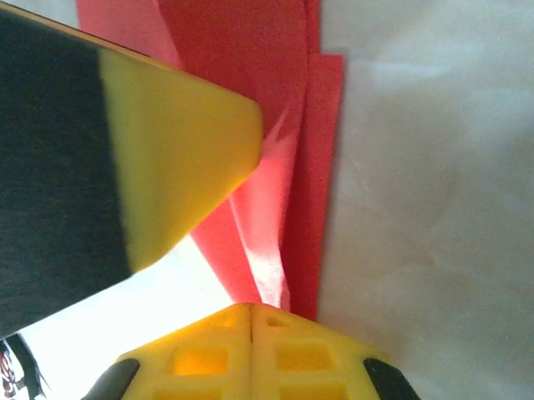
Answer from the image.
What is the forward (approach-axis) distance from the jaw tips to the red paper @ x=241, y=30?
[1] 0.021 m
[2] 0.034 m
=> 1
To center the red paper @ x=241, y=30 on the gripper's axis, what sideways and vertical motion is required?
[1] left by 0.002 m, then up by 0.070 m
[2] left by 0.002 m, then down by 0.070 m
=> 1
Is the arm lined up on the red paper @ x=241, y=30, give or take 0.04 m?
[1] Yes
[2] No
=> 2
